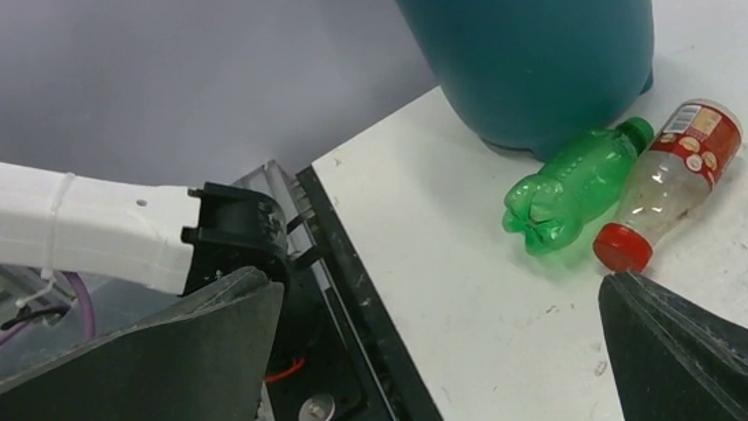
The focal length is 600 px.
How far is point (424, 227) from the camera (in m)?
0.554
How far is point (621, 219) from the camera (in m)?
0.427
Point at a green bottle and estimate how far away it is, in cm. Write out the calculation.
Position in the image: (561, 196)
Endpoints: (556, 154), (606, 208)
Apparent span = √((606 − 556)² + (208 − 154)²) = 74 px
Actual span ≈ 5.7 cm
Distance from the camera = focal length × actual span ÷ apparent span = 600 × 5.7 ÷ 74 = 46.2 cm
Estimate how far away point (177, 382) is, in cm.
9.5
